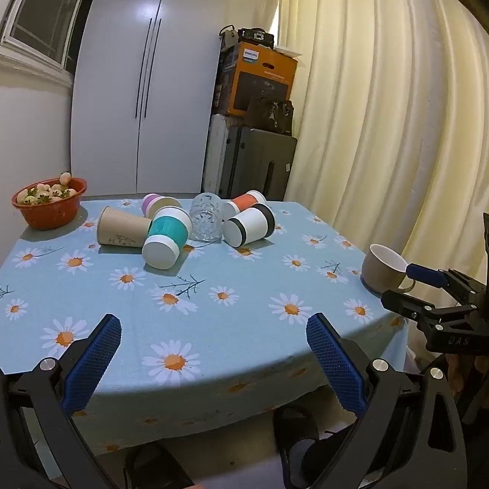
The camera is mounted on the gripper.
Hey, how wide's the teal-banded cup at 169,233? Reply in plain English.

I'd put it at 0.060 m.

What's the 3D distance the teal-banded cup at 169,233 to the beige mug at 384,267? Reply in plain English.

0.382 m or so.

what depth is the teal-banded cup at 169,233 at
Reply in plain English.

0.345 m, roughly.

